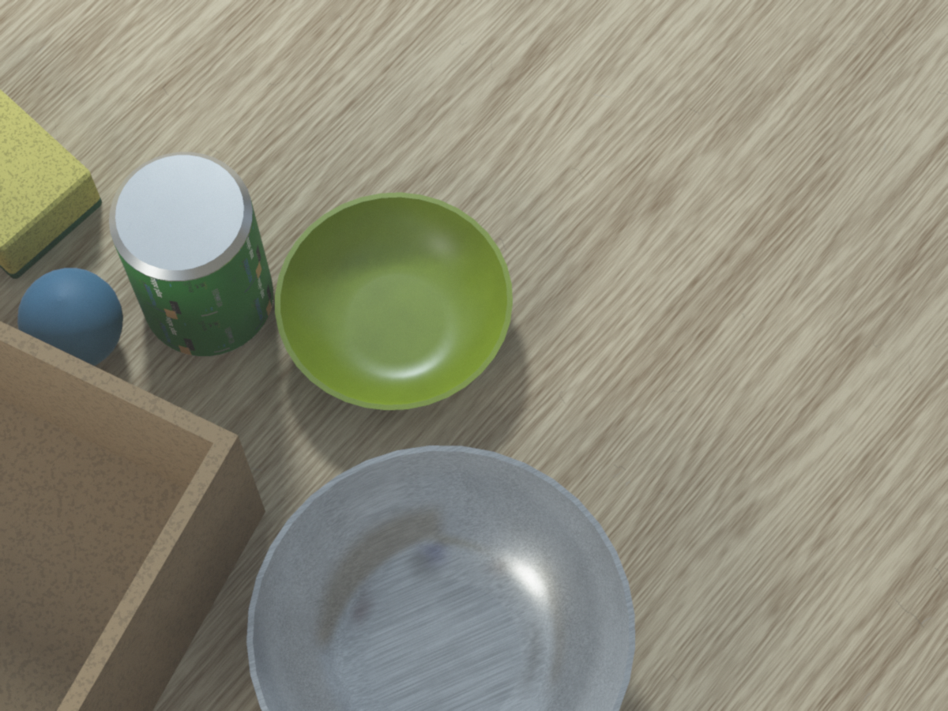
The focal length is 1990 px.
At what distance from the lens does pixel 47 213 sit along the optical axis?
3.628 feet

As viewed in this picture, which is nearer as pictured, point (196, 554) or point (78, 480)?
point (196, 554)

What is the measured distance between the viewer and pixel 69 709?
915 millimetres

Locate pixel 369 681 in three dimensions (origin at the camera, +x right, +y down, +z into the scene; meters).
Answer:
(-0.054, 0.169, 1.036)

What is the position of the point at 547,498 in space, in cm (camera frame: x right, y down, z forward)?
(3.8, 7.4, 102.7)

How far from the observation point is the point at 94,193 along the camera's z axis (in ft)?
3.71

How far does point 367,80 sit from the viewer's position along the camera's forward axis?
117.7 centimetres

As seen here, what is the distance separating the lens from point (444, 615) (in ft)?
3.44

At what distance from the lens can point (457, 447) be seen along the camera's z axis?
1.03 m

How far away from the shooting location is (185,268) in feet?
3.31

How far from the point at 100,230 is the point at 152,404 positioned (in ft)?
0.67

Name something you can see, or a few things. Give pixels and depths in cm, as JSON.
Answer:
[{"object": "can", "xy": [193, 253], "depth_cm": 101.4}]

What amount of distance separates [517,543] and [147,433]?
0.20 meters

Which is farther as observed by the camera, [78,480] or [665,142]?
[665,142]

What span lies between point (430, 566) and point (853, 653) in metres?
0.23

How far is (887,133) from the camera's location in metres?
1.16

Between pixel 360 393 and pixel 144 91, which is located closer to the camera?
pixel 360 393

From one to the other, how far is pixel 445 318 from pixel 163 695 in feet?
0.84
